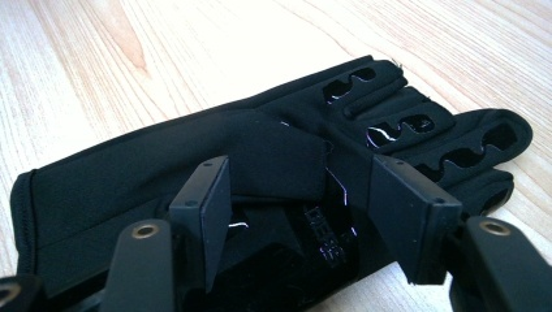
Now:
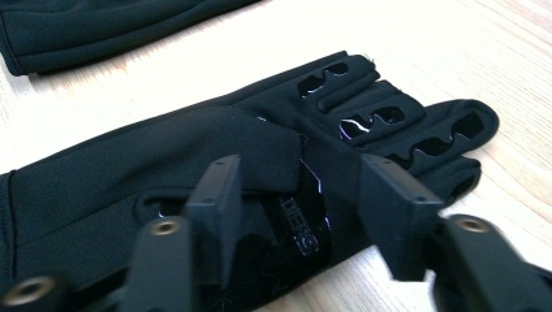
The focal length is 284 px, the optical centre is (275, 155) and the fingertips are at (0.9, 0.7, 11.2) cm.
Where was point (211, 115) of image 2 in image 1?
[235, 118]
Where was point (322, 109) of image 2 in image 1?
[348, 116]
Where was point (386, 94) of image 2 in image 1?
[413, 101]
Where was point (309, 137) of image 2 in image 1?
[335, 144]
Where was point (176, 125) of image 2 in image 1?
[200, 128]
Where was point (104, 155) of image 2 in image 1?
[125, 157]
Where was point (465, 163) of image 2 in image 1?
[497, 175]
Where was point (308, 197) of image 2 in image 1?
[334, 206]
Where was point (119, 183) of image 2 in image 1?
[140, 187]
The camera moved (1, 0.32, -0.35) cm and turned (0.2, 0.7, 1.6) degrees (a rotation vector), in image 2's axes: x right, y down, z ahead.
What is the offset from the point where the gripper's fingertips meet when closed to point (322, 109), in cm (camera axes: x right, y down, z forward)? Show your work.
In image 1: (348, 116)
Lens distortion: small
With the camera's turn undone = (348, 116) rotated by (-0.2, -0.7, -1.6) degrees = (343, 115)
Disparity in x = 343 - 322 = 21 px
Pixels from centre = 343 - 275 = 68 px
Depth = (focal length × move right - pixels from centre × move ahead) / disparity = (284 × 1 - 68 × (-0.35)) / 21 = (284 - (-23.8)) / 21 = 307.8 / 21 = 14.7 cm
Right of the camera = (x - centre x) × depth / focal length = (322 - 275) × 14.7 / 284 = 2.4 cm
Down from the camera = (y - centre y) × depth / focal length = (109 - 155) × 14.7 / 284 = -2.4 cm
Offset = (right, down, depth) - fingertips = (2.4, -2.4, 14.7) - (0.9, 0.7, 11.2) = (1.5, -3.1, 3.5) cm
Between the fingers? no
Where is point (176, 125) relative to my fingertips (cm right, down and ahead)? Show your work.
In image 1: (200, 128)
Lens distortion: small
With the camera's turn undone = (200, 128) rotated by (-0.2, -0.7, -1.6) degrees = (196, 131)
Disparity in x = 196 - 176 = 20 px
Pixels from centre = 196 - 275 = -79 px
Depth = (focal length × move right - pixels from centre × move ahead) / disparity = (284 × 1 - (-79) × (-0.35)) / 20 = (284 - 27.65) / 20 = 256.35 / 20 = 12.8 cm
Right of the camera = (x - centre x) × depth / focal length = (176 - 275) × 12.8 / 284 = -4.5 cm
Down from the camera = (y - centre y) × depth / focal length = (125 - 155) × 12.8 / 284 = -1.4 cm
Offset = (right, down, depth) - fingertips = (-4.5, -1.4, 12.8) - (0.9, 0.7, 11.2) = (-5.4, -2.1, 1.6) cm
Between the fingers? no
